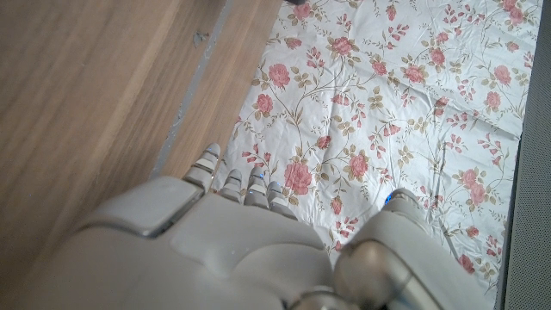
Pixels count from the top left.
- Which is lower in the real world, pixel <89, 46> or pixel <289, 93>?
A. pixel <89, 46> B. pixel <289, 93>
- A.
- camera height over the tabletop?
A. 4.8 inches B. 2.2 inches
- A.
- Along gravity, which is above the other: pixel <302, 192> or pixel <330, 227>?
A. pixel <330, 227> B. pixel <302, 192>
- A.
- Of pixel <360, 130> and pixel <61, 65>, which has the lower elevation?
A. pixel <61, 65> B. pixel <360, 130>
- A.
